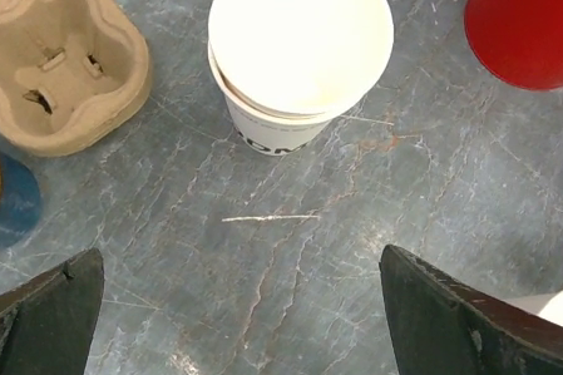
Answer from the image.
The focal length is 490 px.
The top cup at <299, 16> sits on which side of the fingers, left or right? right
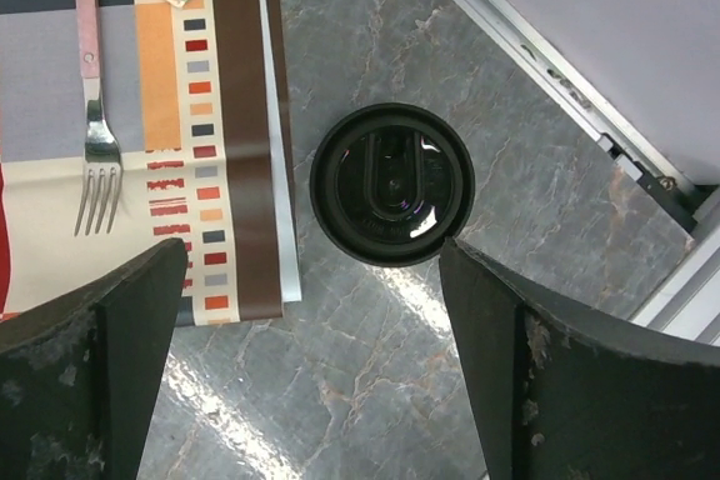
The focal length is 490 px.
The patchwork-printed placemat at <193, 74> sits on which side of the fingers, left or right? left
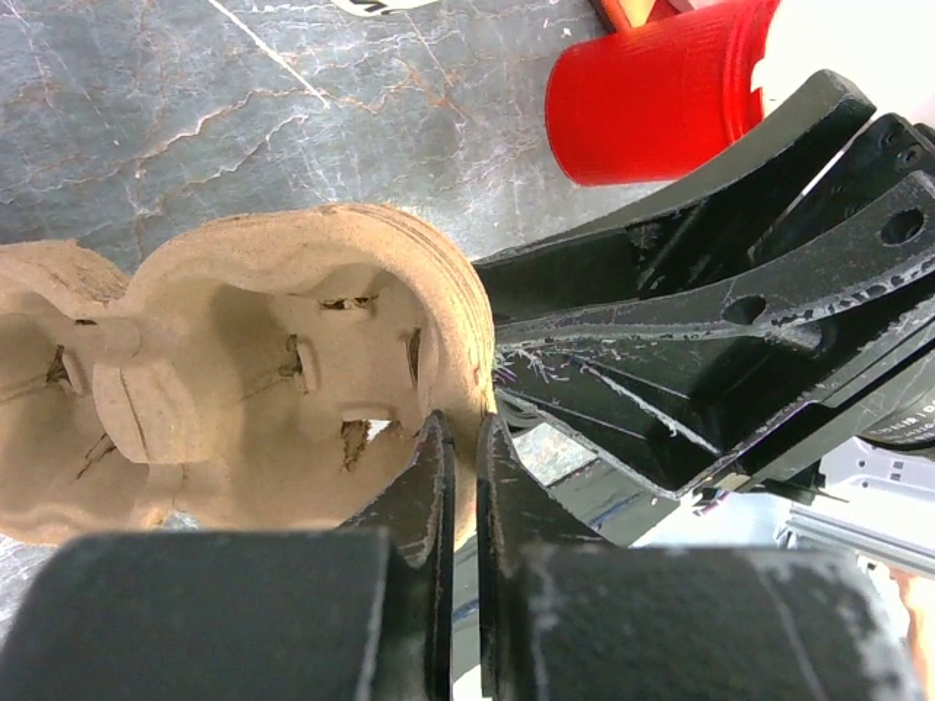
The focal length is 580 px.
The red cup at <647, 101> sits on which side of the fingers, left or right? right
